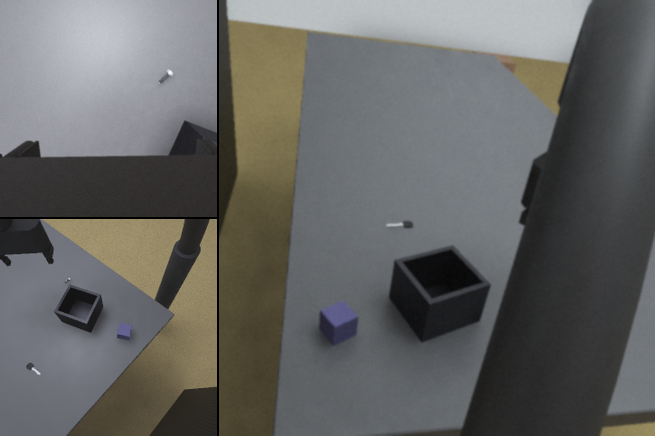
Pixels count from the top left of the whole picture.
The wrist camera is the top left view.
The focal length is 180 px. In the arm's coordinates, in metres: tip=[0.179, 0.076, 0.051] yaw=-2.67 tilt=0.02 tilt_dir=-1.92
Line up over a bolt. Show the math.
Bolt: pixel (166, 76)
Where the gripper would land: (124, 107)
Gap right in the picture ≈ 0.058 m
Gap up in the picture ≈ 0.045 m
Picture right, in the arm's axes = (cos(yaw), sin(yaw)) = (cos(-2.67), sin(-2.67)) = (-0.891, -0.454)
Picture up, in the arm's axes = (-sin(yaw), cos(yaw)) = (0.454, -0.891)
Move = gap right × picture right + gap up × picture up = 0.058 × (-0.891, -0.454) + 0.045 × (0.454, -0.891) = (-0.031, -0.066) m
Target = tip + move = (0.179, 0.076) + (-0.031, -0.066) = (0.148, 0.010) m
Length of the move = √((-0.031)² + (-0.066)²) = 0.073 m
Lined up to begin with (within 0.02 m)? 0.073 ≥ 0.02, so no
